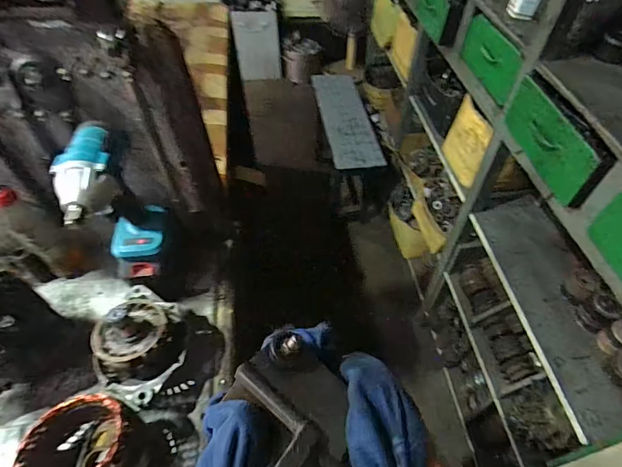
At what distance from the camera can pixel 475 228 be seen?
3.368 ft

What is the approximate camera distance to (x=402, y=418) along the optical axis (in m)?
0.243

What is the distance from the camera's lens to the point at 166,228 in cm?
64.3

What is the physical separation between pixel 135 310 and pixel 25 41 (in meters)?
0.338

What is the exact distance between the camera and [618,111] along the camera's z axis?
656 millimetres

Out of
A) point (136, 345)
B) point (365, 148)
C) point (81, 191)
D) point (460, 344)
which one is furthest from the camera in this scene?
point (365, 148)

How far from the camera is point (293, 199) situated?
2038 millimetres

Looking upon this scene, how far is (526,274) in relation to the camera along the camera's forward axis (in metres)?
0.909

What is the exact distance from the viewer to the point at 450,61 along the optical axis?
3.536ft

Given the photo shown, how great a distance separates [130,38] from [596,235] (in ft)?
2.383

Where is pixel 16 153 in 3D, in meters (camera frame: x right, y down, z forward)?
(-0.393, -0.108, 0.565)

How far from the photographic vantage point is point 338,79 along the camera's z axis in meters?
2.071

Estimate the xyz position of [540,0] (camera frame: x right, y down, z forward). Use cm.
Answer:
(50.6, -51.0, 80.2)

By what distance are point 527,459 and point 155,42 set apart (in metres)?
1.135

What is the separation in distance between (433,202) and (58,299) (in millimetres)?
1113

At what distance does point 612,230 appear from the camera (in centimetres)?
55.5

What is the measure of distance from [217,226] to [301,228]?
1346 mm

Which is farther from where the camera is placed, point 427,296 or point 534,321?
point 427,296

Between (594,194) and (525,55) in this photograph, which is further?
(525,55)

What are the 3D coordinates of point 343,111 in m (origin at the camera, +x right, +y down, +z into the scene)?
(0.163, -0.570, 1.806)

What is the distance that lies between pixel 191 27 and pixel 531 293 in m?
1.466

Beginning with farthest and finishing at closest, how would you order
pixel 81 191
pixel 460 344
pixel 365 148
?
pixel 365 148 > pixel 460 344 > pixel 81 191

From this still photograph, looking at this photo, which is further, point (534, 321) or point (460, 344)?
point (460, 344)
